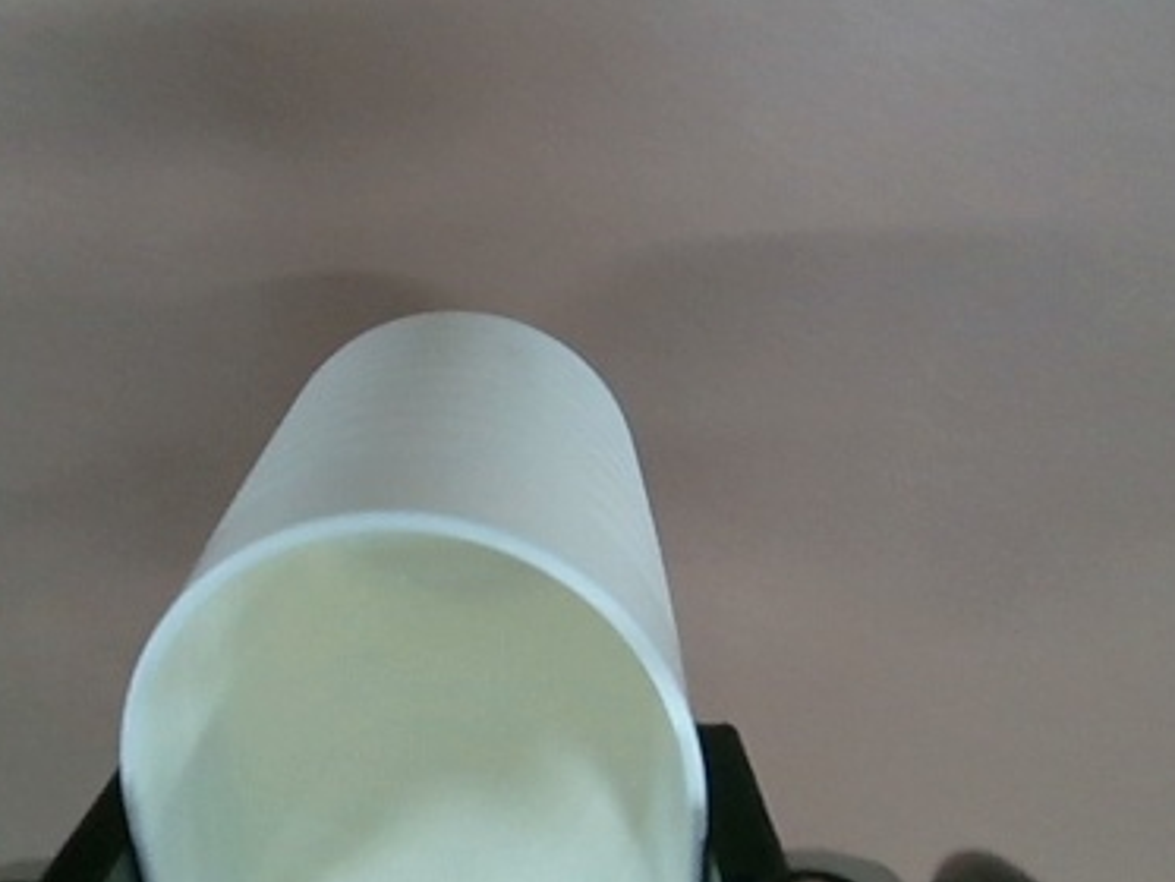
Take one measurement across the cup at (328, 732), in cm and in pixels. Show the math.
Physical size ≈ 6.2 cm
Edges: (120, 773), (680, 664)
Size in the image = √((680 - 120)² + (773 - 664)²) = 571 px
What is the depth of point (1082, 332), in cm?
23.5
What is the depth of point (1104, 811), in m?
0.267
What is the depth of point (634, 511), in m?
0.161
